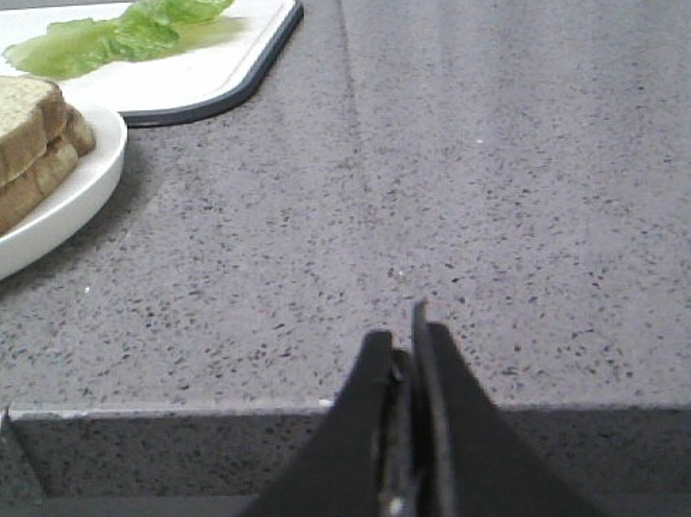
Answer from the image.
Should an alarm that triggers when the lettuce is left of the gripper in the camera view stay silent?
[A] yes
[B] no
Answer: B
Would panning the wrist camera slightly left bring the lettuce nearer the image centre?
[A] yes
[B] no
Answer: A
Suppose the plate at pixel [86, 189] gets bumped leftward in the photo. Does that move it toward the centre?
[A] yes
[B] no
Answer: B
